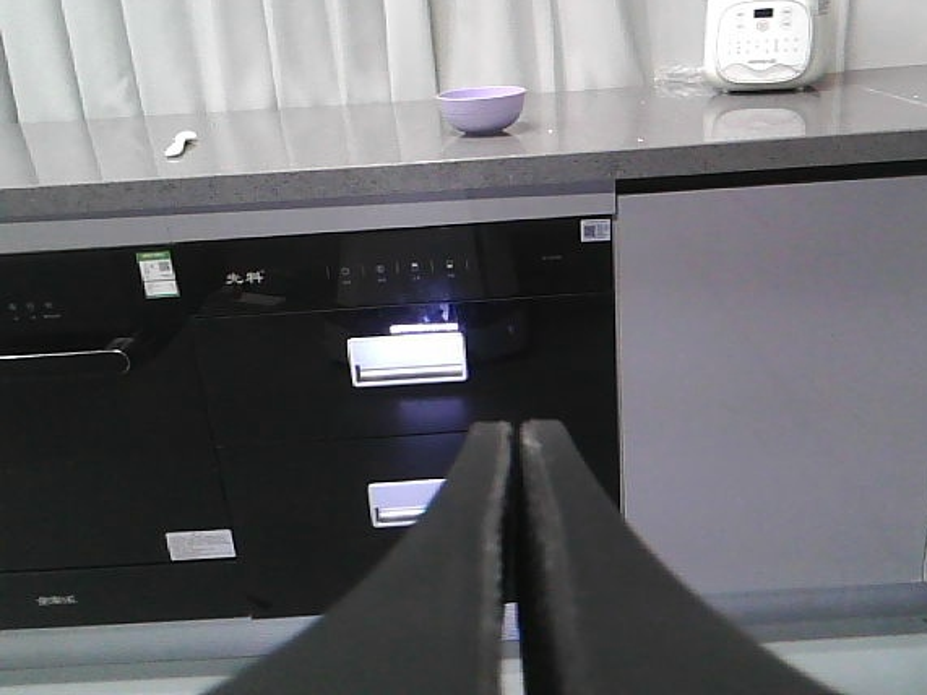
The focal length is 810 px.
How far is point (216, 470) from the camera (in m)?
1.193
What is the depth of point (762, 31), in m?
1.316
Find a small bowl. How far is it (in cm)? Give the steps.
Pixel: (478, 109)
Edge pixels: (440, 110), (520, 110)
Apparent size = 520 - 440 = 80 px
Real size ≈ 11.4 cm
Distance = focal length * real size / apparent size = 810 * 11.4 / 80 = 115.4 cm
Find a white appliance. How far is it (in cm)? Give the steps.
Pixel: (770, 33)
Edge pixels: (708, 3), (828, 3)
Apparent size = 828 - 708 = 120 px
Real size ≈ 18.9 cm
Distance = focal length * real size / apparent size = 810 * 18.9 / 120 = 127.6 cm
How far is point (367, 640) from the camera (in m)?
0.065
